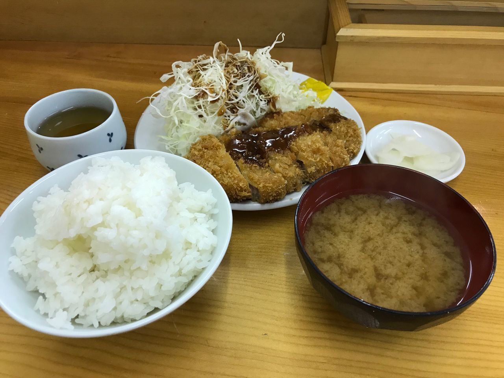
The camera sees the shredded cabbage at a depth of 422 mm.
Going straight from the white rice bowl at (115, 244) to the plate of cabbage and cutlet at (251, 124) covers 202 mm.
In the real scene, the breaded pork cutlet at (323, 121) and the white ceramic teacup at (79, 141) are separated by 221 mm, point to point.
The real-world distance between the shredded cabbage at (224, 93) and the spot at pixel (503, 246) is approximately 285 mm.
